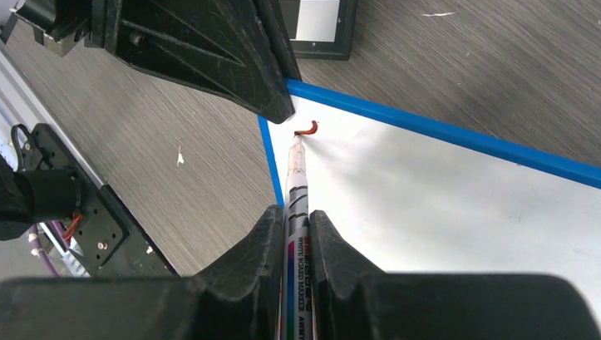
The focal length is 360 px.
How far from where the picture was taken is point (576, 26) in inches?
10.43

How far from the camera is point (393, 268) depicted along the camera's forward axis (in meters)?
0.231

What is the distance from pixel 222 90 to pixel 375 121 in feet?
0.236

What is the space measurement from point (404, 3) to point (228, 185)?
0.793 ft

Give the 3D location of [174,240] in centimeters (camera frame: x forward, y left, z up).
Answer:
(41.1, 14.3, -8.1)

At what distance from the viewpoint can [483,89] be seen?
11.39 inches

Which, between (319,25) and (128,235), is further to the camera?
(128,235)

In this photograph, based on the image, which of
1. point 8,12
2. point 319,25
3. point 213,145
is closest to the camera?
point 319,25

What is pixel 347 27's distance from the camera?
30.6 cm

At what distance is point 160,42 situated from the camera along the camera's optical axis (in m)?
0.155

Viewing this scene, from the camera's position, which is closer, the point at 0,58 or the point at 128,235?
the point at 128,235

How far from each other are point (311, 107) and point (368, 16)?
0.197 m

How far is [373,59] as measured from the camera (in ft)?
1.050

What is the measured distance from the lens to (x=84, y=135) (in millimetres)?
456

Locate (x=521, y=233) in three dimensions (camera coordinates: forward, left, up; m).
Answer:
(0.157, -0.098, -0.028)

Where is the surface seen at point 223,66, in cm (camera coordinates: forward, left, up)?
(15.8, 3.4, 4.5)

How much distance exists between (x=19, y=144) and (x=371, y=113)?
1.758 feet

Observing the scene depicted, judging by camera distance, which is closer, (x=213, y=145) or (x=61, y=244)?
(x=213, y=145)

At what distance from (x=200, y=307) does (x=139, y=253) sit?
1.439 feet

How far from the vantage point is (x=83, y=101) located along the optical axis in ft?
1.488

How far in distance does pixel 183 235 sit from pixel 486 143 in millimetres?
349

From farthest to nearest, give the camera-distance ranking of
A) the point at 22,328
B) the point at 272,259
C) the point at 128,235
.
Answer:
the point at 128,235
the point at 272,259
the point at 22,328

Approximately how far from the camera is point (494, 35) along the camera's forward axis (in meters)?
0.285
